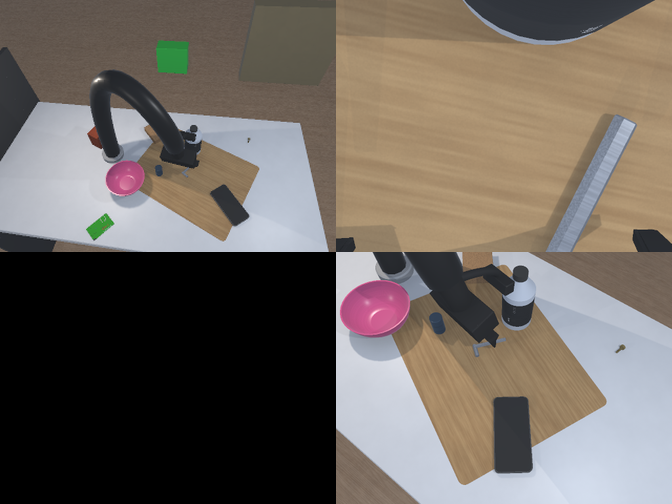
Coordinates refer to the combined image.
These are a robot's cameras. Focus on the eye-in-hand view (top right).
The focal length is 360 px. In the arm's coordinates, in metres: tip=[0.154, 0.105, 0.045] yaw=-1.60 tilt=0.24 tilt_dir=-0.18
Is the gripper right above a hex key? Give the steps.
Hex key: pixel (593, 184)
Spot straight below the gripper: (496, 220)
Offset right in the image ≈ 0.035 m
Offset up in the image ≈ 0.014 m
Image right, in the arm's axes = (cos(yaw), sin(yaw)) = (cos(-1.60), sin(-1.60)) = (-0.029, -1.000)
Image up, in the arm's axes = (-sin(yaw), cos(yaw)) = (1.000, -0.029)
Move = offset right · image right + offset up · image up = 0.035 · (-0.029, -1.000) + 0.014 · (1.000, -0.029) = (0.013, -0.035) m
Target = tip + move = (0.154, 0.105) + (0.013, -0.035) = (0.167, 0.070) m
Distance to move = √(0.013² + (-0.035)²) = 0.037 m
Lined up (within 0.02 m)? 0.037 ≥ 0.02, so no
